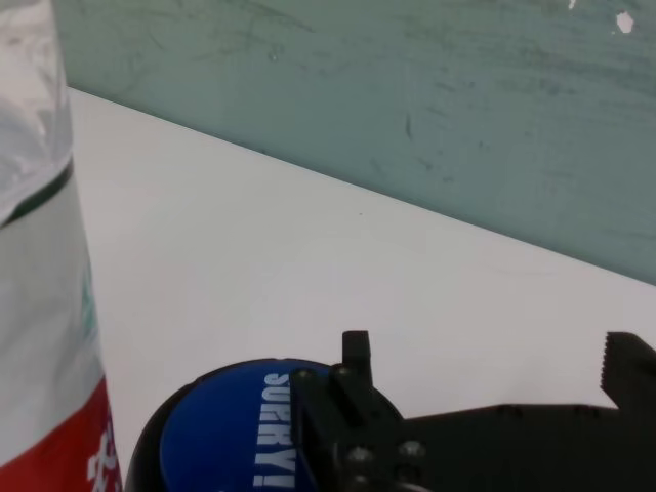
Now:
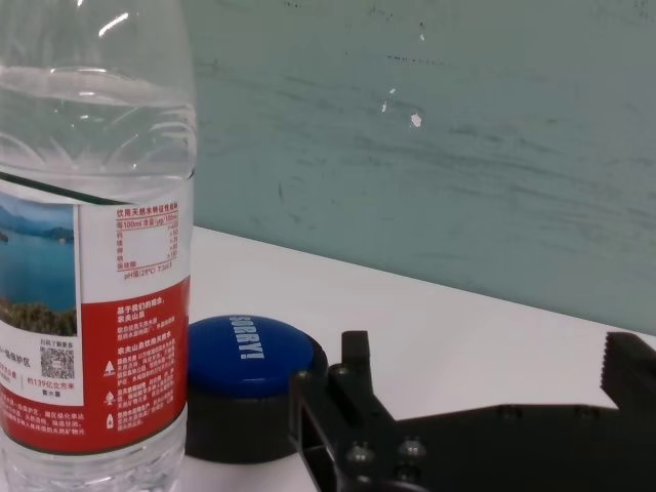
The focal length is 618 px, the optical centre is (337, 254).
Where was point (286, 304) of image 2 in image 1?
[394, 304]
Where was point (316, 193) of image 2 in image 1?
[457, 132]
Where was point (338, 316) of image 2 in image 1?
[469, 331]
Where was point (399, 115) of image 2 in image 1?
[597, 14]
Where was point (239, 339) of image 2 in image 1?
[264, 434]
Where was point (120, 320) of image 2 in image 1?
out of view
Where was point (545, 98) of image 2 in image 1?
out of view
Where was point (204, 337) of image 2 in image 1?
[213, 418]
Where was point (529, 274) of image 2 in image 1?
out of view
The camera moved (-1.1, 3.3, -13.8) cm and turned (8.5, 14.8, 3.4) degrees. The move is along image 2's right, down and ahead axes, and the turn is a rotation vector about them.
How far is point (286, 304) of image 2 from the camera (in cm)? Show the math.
Match in image 1: (394, 304)
Lens distortion: small
Without the rotation = (394, 304) rotated by (-8.5, -14.8, -3.4) degrees = (238, 401)
Disparity in y = 401 − 304 = 97 px
Pixels from centre = 401 − 254 = 147 px
Depth = (focal length × move down − pixels from centre × move ahead) ÷ disparity = (618 × 3.3 − 147 × (-13.8)) ÷ 97 = (2039.4 − (-2028.6)) ÷ 97 = 4068 ÷ 97 = 41.9 cm
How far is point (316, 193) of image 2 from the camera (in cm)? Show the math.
Match in image 1: (457, 132)
Lens distortion: small
Without the rotation = (457, 132) rotated by (-8.5, -14.8, -3.4) degrees = (290, 225)
Disparity in y = 225 − 193 = 32 px
Pixels from centre = 225 − 254 = -29 px
Depth = (focal length × move down − pixels from centre × move ahead) ÷ disparity = (618 × 3.3 − (-29) × (-13.8)) ÷ 32 = (2039.4 − 400.2) ÷ 32 = 1639.2 ÷ 32 = 51.2 cm
